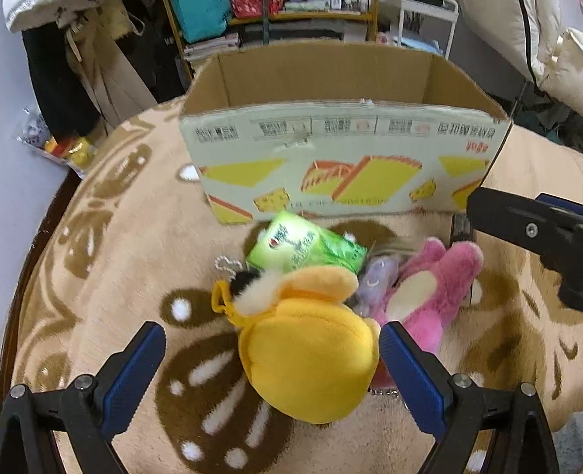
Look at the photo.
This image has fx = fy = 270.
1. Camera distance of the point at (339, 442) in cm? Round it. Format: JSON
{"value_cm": 15}
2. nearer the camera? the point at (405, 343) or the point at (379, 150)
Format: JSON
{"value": "point at (405, 343)"}
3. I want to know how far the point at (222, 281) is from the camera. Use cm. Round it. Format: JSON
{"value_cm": 19}
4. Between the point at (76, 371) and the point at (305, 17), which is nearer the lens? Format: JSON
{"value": "point at (76, 371)"}
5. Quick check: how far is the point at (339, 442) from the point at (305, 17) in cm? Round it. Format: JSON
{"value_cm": 103}
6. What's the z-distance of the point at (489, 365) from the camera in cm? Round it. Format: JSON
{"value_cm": 17}
